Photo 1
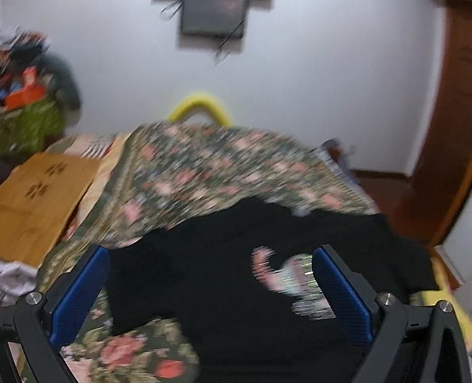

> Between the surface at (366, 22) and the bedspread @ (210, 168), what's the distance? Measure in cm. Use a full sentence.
A straight line from the surface at (366, 22) to the bedspread @ (210, 168) would be 173.2 centimeters long.
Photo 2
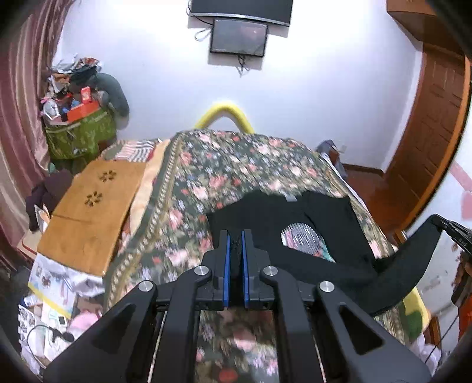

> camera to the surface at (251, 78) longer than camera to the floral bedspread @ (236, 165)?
yes
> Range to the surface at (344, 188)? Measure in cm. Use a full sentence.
The estimated depth of the surface at (344, 188) from the camera is 64.8 centimeters.
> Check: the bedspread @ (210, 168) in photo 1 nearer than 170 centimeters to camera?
yes
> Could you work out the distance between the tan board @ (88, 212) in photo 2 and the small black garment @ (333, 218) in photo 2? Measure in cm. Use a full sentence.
The distance from the tan board @ (88, 212) in photo 2 to the small black garment @ (333, 218) in photo 2 is 74.9 centimeters.
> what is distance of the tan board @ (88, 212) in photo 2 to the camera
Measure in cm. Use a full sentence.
The depth of the tan board @ (88, 212) in photo 2 is 45.2 centimeters.
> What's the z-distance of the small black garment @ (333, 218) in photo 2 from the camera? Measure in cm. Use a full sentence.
The estimated depth of the small black garment @ (333, 218) in photo 2 from the camera is 42.4 centimeters.
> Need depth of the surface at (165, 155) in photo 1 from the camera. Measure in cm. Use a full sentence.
The camera's distance to the surface at (165, 155) in photo 1 comes out to 74.5 centimeters.
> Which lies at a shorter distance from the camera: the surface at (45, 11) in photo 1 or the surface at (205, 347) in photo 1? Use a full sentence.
In the comparison between the surface at (45, 11) in photo 1 and the surface at (205, 347) in photo 1, the closer to the camera is the surface at (205, 347) in photo 1.
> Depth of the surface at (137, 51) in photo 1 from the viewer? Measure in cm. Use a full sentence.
The estimated depth of the surface at (137, 51) in photo 1 from the camera is 127.6 centimeters.
